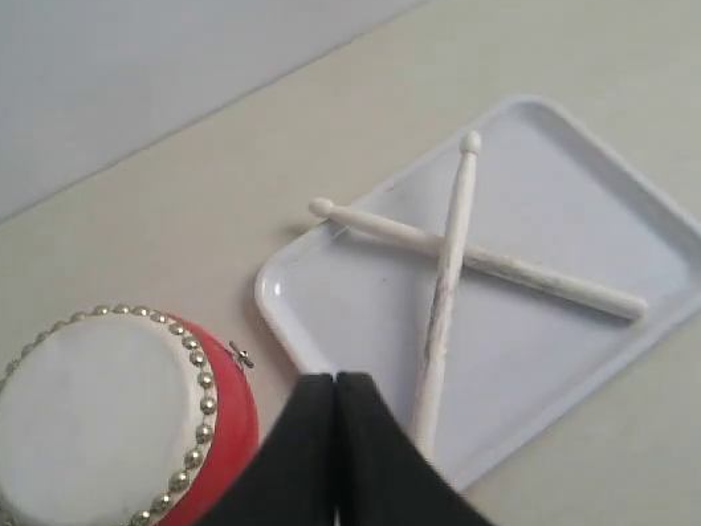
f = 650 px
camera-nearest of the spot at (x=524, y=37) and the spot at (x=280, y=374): The spot at (x=280, y=374).
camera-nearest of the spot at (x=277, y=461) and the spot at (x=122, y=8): The spot at (x=277, y=461).
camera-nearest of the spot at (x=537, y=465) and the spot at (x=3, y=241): The spot at (x=537, y=465).
